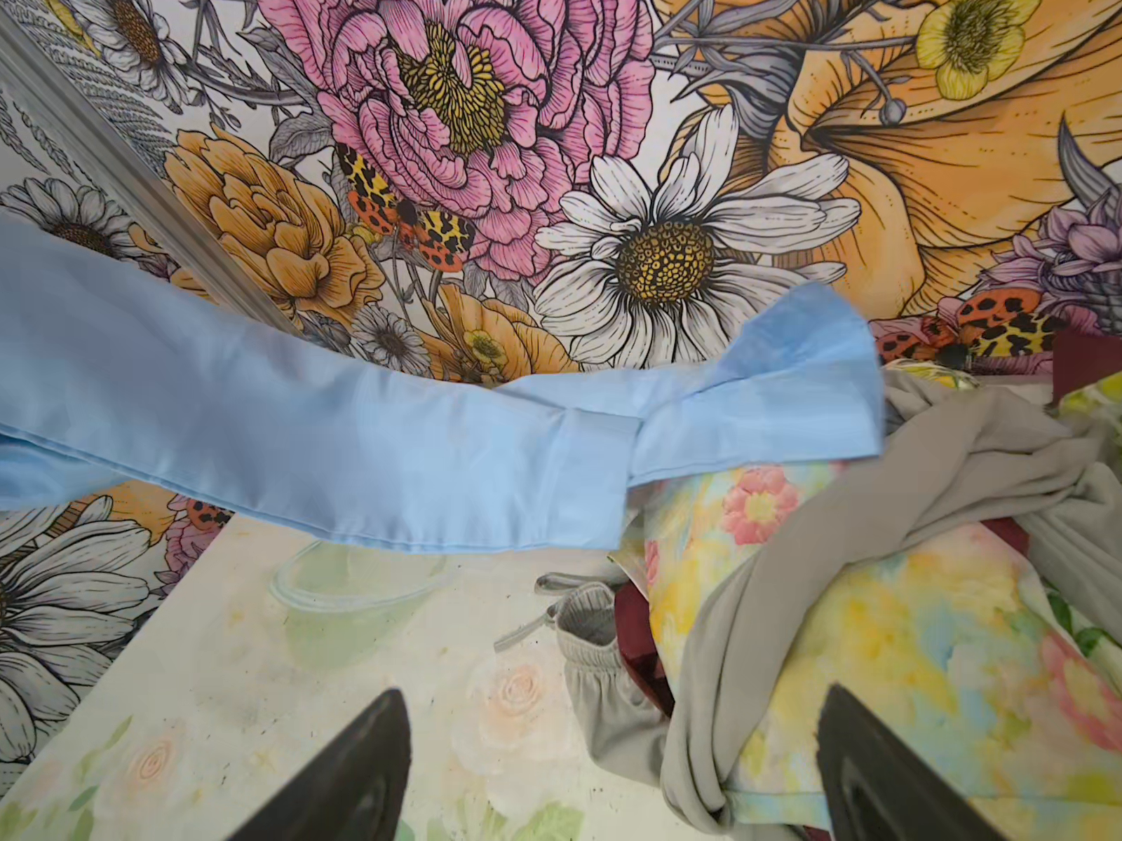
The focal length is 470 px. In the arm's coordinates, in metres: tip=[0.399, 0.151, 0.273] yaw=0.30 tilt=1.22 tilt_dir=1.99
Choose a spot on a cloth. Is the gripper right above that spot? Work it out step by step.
Cloth: pixel (395, 457)
Where the gripper would land: (745, 837)
Offset right in the picture ≈ -0.172 m
Offset up in the picture ≈ 0.177 m
Picture right, in the arm's axes = (cos(yaw), sin(yaw)) = (cos(0.30), sin(0.30)) = (0.955, 0.296)
Picture up, in the arm's axes = (-sin(yaw), cos(yaw)) = (-0.296, 0.955)
Move = offset right × picture right + offset up × picture up = -0.172 × (0.955, 0.296) + 0.177 × (-0.296, 0.955) = (-0.217, 0.118) m
New position = tip + move = (0.399, 0.151) + (-0.217, 0.118) = (0.182, 0.269) m
Distance to move = √((-0.217)² + 0.118²) = 0.247 m
Lined up (within 0.02 m)? 0.247 ≥ 0.02, so no
